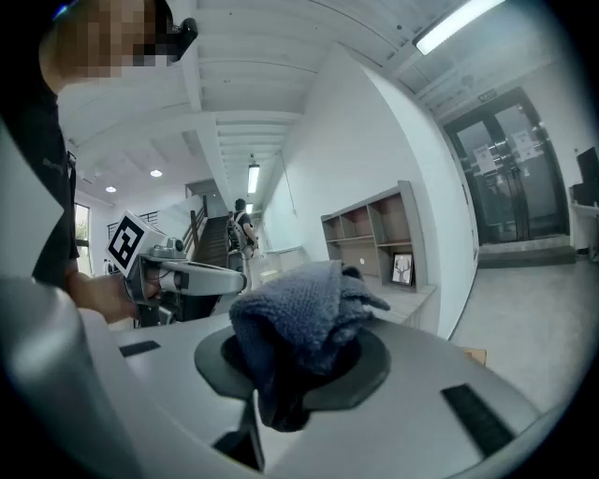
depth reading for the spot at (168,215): 9.6ft
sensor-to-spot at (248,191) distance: 10.8ft
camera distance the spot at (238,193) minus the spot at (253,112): 8.2ft
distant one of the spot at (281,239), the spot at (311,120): the spot at (281,239)
